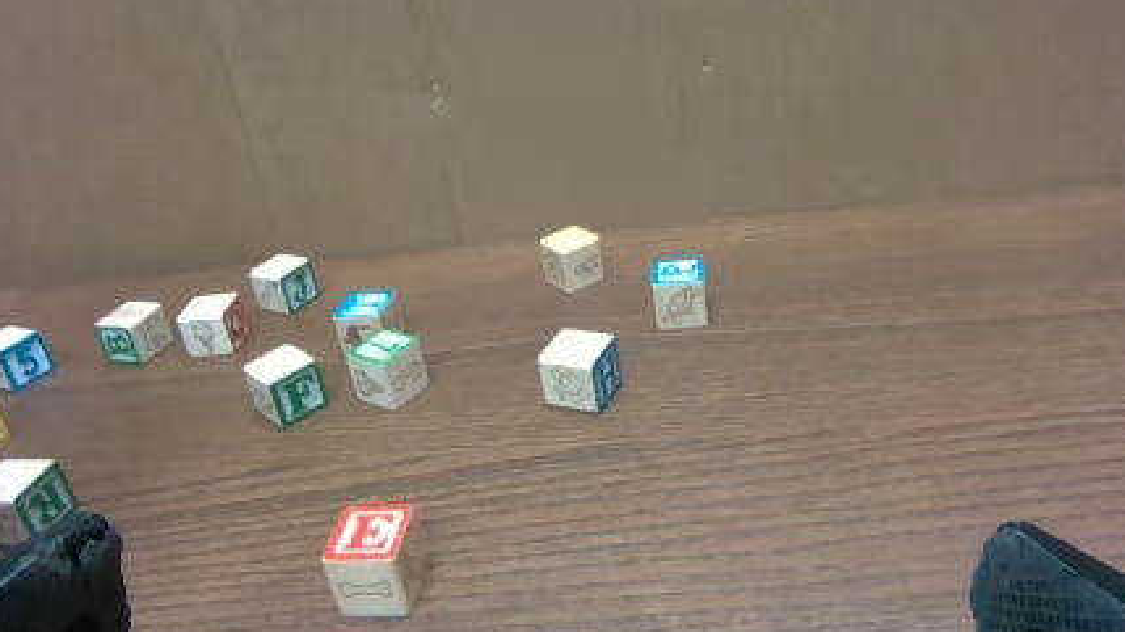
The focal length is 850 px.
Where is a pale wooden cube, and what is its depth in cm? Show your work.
Pixel: (376, 565)
Opposite edges: (375, 504), (375, 614)
Apparent span = 614 − 504 = 110 px
True span ≈ 4.2 cm
Depth = focal length × true span ÷ apparent span = 850 × 4.2 ÷ 110 = 32.5 cm
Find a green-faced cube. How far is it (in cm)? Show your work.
Pixel: (281, 373)
Opposite edges: (271, 353), (303, 418)
Apparent span = √((303 − 271)² + (418 − 353)²) = 72 px
True span ≈ 4.0 cm
Depth = focal length × true span ÷ apparent span = 850 × 4.0 ÷ 72 = 47.2 cm
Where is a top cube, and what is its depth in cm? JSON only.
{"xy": [572, 266], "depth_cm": 54.7}
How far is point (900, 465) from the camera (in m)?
0.367
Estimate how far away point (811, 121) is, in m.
0.582
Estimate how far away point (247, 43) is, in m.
0.600
